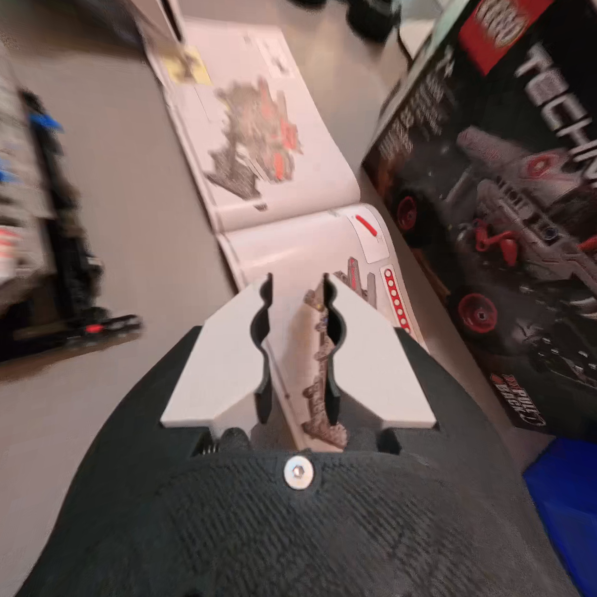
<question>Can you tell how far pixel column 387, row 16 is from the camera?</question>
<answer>Around 0.266 m.</answer>
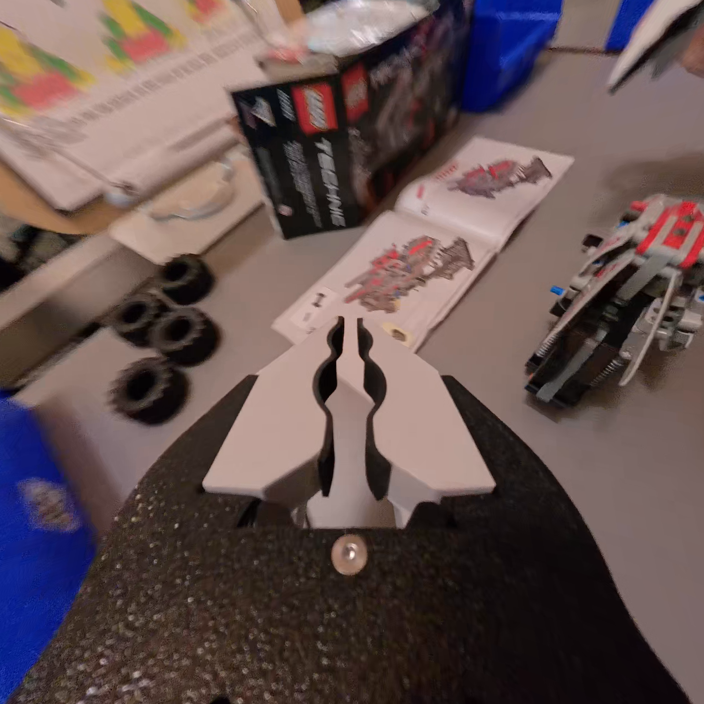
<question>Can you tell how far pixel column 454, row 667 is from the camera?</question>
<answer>Around 0.039 m.</answer>
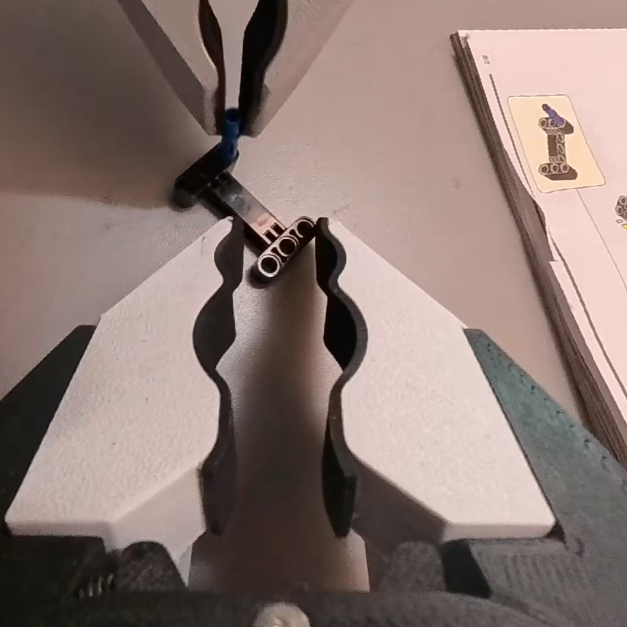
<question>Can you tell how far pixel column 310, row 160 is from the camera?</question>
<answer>Around 0.166 m.</answer>
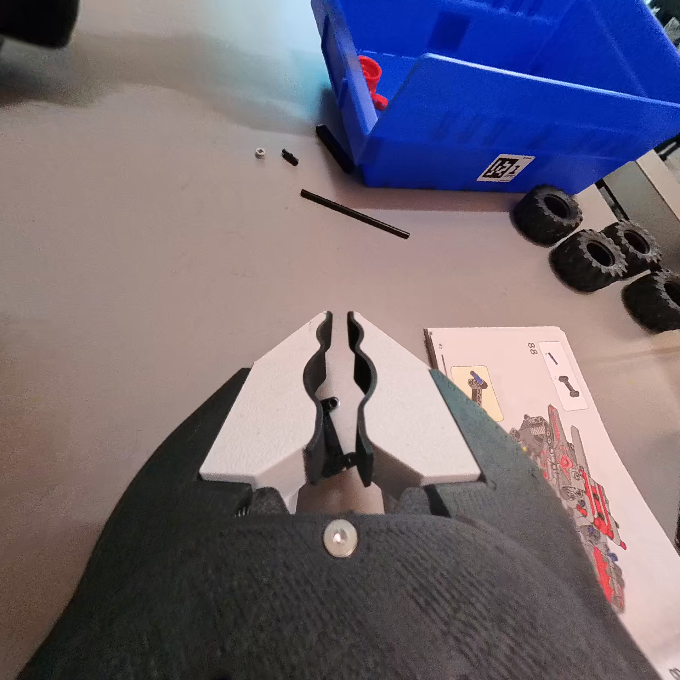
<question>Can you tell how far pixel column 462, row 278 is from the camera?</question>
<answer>Around 0.238 m.</answer>
